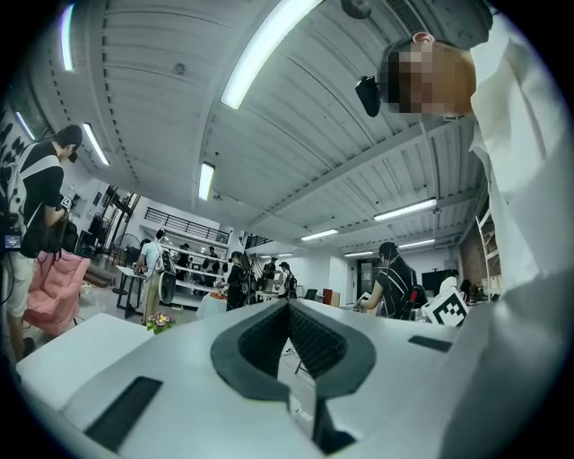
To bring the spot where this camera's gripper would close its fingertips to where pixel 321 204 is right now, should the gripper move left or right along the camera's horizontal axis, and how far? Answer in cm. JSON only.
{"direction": "right", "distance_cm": 80.5}

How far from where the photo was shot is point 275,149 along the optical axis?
184.9 centimetres

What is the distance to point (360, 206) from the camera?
9.493ft

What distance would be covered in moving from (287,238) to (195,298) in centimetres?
383.5

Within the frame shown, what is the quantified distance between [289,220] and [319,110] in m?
3.035

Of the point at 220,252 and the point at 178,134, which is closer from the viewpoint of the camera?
the point at 178,134

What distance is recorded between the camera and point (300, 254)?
6.359 metres

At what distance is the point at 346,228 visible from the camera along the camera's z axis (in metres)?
3.957

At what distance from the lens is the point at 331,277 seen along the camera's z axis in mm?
5058

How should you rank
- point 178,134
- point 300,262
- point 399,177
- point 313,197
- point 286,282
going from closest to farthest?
point 178,134 → point 399,177 → point 313,197 → point 286,282 → point 300,262

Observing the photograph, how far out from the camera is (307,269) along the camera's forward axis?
5.869 m

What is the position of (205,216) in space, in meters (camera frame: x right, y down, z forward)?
(-2.648, -0.481, 4.032)

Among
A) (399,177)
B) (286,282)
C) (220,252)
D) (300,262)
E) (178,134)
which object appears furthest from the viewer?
(300,262)

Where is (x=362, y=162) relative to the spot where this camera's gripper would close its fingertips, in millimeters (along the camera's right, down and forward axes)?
(1056, -1015, 1522)

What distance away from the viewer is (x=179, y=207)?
3.595m

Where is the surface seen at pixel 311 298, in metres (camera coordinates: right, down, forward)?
(0.928, 2.506, 4.705)

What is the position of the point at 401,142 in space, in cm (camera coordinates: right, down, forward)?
(142.1, -109.8, 119.9)

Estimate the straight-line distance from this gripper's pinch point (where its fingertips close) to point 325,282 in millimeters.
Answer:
5545

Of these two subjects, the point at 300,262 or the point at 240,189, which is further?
the point at 300,262

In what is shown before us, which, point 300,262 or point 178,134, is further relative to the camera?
point 300,262

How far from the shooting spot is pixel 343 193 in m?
2.574

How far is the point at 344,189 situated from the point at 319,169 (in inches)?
28.20

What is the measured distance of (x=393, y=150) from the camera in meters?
1.315

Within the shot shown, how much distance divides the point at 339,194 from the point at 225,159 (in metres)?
2.269

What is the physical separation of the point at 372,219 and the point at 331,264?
2.552 m

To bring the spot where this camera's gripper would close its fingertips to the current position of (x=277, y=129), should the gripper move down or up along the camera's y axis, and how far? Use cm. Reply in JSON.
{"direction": "up", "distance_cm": 140.0}

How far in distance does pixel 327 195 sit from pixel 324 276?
11.744ft
